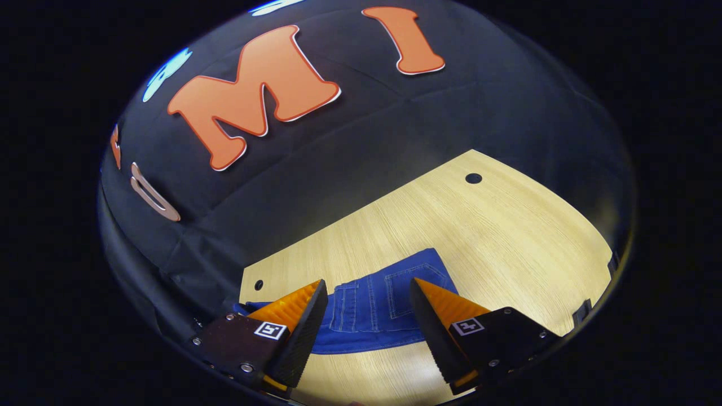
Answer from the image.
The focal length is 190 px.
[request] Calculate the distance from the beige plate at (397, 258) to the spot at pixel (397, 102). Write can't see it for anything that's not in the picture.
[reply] can't see it
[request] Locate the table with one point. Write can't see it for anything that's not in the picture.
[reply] (507, 236)
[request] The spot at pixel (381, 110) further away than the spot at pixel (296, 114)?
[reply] Yes.
